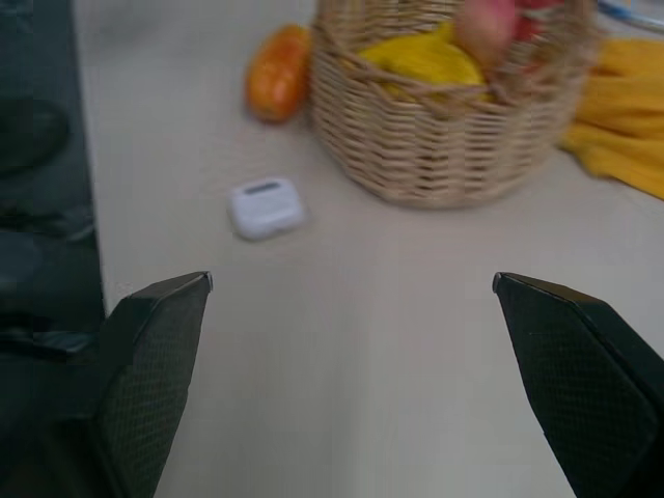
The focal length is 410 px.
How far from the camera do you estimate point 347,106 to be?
28.1 cm

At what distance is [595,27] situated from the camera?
10.33 inches

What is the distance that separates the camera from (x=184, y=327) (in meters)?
0.08

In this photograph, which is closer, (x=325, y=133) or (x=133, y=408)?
(x=133, y=408)

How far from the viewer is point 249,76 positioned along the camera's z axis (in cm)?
34.3

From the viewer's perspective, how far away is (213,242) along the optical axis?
0.30 m

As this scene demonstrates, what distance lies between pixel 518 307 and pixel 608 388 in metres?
0.03

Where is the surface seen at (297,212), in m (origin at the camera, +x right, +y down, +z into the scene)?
(-0.021, -0.026, 0.298)

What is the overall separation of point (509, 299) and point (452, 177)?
0.639 ft

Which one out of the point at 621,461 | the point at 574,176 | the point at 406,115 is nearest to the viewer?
the point at 621,461

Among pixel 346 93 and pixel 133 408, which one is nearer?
pixel 133 408

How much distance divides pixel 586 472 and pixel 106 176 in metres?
0.36

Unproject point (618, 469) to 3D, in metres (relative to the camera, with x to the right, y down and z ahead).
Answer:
(0.044, 0.034, 0.061)

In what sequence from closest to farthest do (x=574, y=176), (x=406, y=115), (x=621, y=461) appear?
1. (x=621, y=461)
2. (x=406, y=115)
3. (x=574, y=176)

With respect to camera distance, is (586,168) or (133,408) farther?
(586,168)

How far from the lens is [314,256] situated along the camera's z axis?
291mm

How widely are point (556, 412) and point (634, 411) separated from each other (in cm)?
1.9

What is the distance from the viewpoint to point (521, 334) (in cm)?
9.1

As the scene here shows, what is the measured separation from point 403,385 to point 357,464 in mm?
50

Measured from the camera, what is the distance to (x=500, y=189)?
0.30m

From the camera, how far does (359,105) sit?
0.888 feet

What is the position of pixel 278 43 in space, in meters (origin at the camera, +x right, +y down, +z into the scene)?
(-0.041, -0.178, 0.354)
